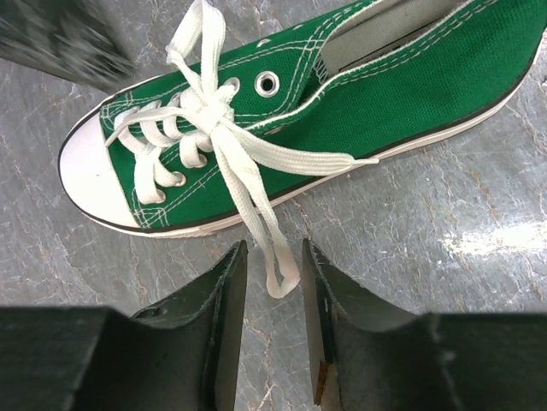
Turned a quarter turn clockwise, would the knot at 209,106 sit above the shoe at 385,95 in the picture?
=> Yes.
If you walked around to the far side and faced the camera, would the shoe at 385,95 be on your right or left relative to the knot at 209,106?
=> Left.
